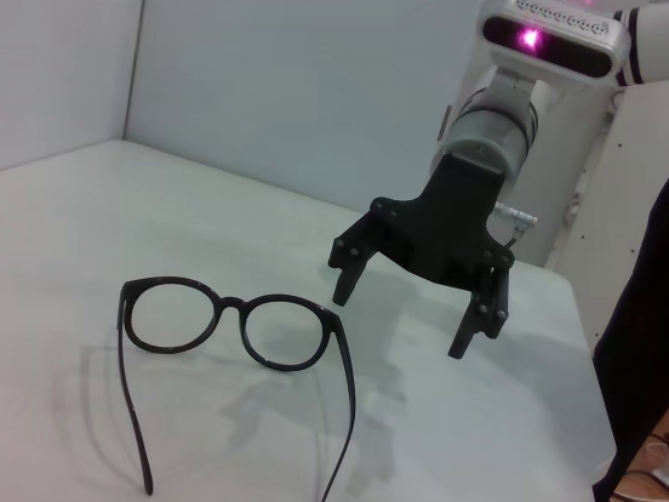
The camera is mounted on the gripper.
The photo places pixel [566, 246] at a depth of 2049 mm.
The photo places pixel [644, 473] at a depth of 1826 mm.
The photo places pixel [367, 148] at a depth of 896 mm.
The photo places pixel [322, 57] at a depth of 877 mm.
The photo places pixel [430, 132] at a depth of 877 mm.
The photo places pixel [176, 451] at a depth of 401 mm.
The camera sees pixel [321, 491] at a depth of 401 mm.
